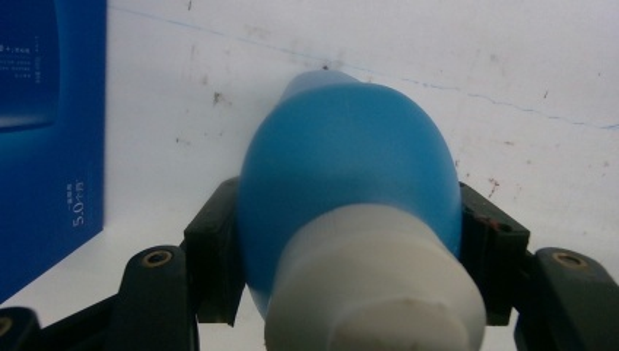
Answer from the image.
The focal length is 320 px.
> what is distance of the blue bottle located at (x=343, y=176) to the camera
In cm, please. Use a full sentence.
From where the picture was taken, the blue bottle located at (x=343, y=176) is about 7.0 cm away.
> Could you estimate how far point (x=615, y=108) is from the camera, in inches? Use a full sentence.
From where the picture was taken, point (x=615, y=108) is about 9.1 in away.
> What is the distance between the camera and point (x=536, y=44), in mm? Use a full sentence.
From the viewpoint of this photo, point (x=536, y=44) is 216 mm away.
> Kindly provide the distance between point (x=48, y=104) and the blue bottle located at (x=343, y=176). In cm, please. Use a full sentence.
A string stretched from point (x=48, y=104) to the blue bottle located at (x=343, y=176) would measure 18.6 cm.
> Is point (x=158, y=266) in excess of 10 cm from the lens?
no
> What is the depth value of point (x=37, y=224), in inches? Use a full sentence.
Seen from the camera, point (x=37, y=224) lies at a depth of 7.2 in.
